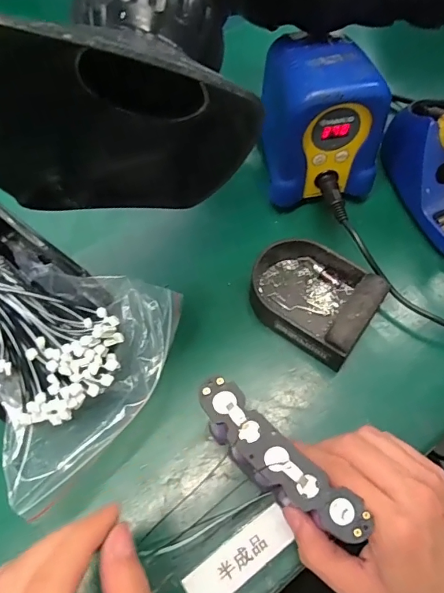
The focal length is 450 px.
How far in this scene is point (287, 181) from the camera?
1.281 feet

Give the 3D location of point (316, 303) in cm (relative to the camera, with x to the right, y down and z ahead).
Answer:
(7.9, 0.6, 36.9)

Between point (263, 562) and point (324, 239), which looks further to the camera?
point (324, 239)

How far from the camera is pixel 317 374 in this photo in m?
0.35

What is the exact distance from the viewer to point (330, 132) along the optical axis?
0.35 meters

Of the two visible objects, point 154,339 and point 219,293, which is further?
point 219,293

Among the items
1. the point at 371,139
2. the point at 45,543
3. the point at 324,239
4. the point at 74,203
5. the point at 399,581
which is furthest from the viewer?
the point at 324,239

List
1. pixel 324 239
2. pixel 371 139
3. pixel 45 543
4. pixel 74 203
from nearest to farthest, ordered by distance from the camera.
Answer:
1. pixel 45 543
2. pixel 74 203
3. pixel 371 139
4. pixel 324 239

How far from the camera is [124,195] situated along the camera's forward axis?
318mm

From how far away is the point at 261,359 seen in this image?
1.160ft

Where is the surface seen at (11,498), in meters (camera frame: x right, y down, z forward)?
(-0.122, 0.118, 0.264)

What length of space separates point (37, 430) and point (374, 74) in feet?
1.10

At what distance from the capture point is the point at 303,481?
0.24 metres

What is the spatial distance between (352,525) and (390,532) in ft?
0.07

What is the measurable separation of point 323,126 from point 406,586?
30.9cm

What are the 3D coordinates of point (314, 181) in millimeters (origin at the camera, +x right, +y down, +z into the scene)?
(81, -99, 393)

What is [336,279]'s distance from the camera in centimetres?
37.1

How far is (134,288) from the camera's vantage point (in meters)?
0.31

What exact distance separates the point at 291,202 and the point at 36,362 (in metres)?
0.25

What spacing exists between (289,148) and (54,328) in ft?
0.75

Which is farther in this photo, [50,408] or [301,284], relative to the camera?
[301,284]

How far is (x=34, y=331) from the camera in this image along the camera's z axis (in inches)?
12.64

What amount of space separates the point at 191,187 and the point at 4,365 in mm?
168
